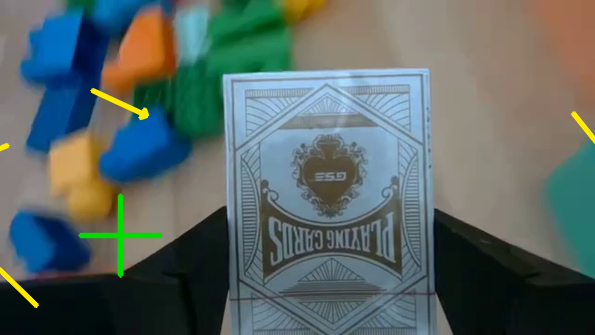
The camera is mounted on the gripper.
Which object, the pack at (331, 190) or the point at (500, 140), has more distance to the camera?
point at (500, 140)
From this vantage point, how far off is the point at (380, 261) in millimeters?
94
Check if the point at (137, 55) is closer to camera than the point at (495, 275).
No.
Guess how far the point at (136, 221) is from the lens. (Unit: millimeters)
224
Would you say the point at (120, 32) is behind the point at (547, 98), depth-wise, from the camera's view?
Yes.
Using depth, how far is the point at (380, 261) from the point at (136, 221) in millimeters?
197
